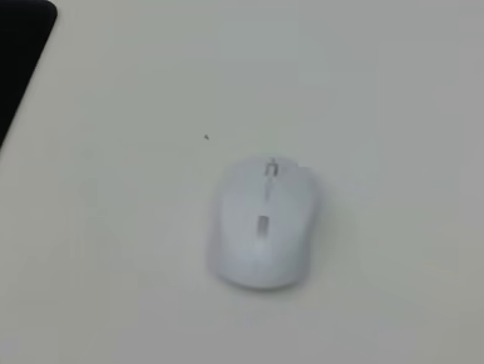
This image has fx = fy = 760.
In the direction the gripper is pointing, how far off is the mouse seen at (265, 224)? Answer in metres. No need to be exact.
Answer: 0.26 m
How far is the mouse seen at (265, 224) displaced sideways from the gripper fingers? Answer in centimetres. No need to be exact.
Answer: right by 3 cm
